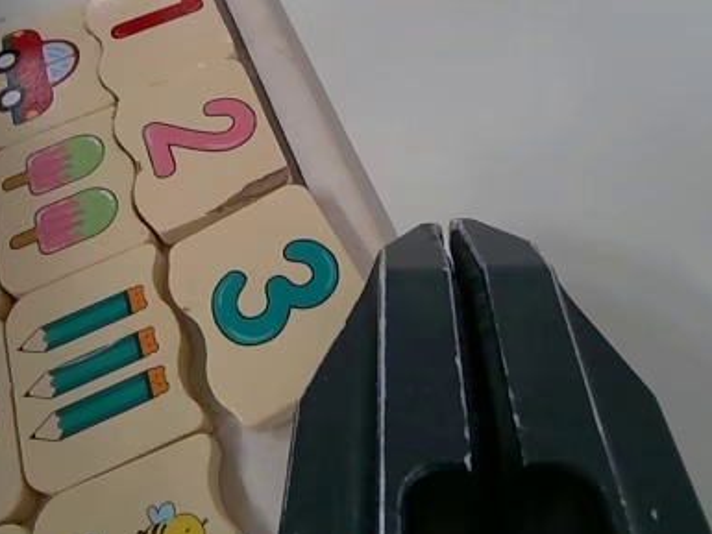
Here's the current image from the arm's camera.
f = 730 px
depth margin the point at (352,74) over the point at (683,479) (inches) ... 3.4
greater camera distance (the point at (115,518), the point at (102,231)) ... point at (102,231)
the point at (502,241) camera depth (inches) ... 3.8
